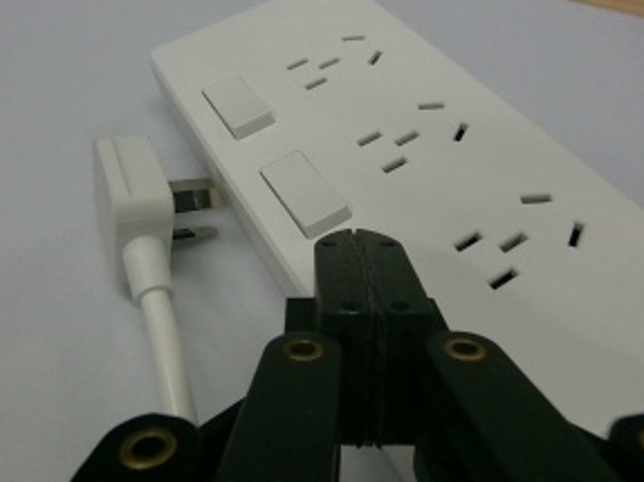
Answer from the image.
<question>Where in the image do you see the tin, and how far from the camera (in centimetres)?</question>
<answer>No tin in view, so I can't say.</answer>
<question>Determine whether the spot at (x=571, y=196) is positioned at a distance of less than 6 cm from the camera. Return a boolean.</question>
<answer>False</answer>
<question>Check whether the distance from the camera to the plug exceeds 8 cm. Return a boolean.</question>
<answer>True</answer>
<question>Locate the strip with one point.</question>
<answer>(x=465, y=115)</answer>
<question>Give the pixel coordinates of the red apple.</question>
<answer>I'd need a view that shows the red apple, and this one doesn't.</answer>
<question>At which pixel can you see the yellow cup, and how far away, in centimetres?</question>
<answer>I can't tell, because I don't see any yellow cup.</answer>
